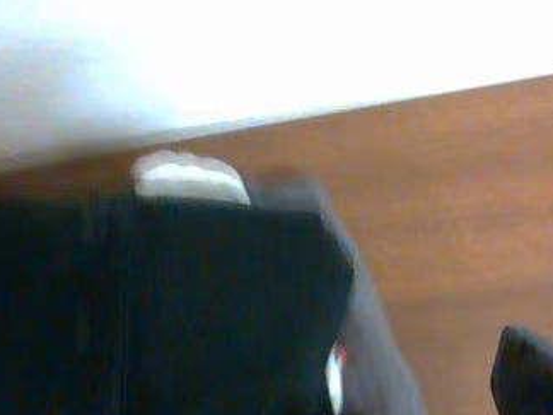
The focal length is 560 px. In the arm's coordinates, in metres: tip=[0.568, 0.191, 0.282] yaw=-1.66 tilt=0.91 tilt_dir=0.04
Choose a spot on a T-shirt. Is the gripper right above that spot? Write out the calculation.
T-shirt: at (133, 316)
Spot straight below the gripper: (301, 401)
Offset right in the image ≈ -0.072 m
Offset up in the image ≈ 0.036 m
Image right, in the arm's axes = (cos(yaw), sin(yaw)) = (cos(-1.66), sin(-1.66)) = (-0.089, -0.996)
Image up, in the arm's axes = (-sin(yaw), cos(yaw)) = (0.996, -0.089)
Move = offset right * image right + offset up * image up = -0.072 * (-0.089, -0.996) + 0.036 * (0.996, -0.089) = (0.042, 0.069) m
Goal = tip + move = (0.568, 0.191) + (0.042, 0.069) = (0.610, 0.260) m
Length of the move = sqrt(0.042^2 + 0.069^2) = 0.081 m
Lined up (within 0.02 m)? 0.081 >= 0.02, so no
